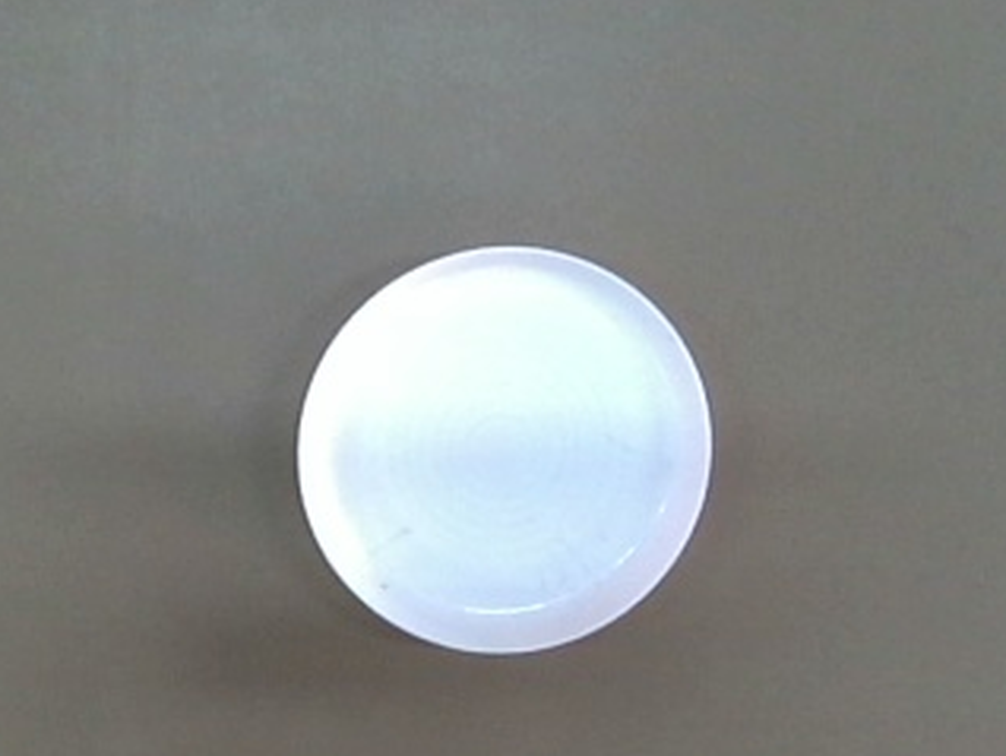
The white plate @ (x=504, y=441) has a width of 7 inches.
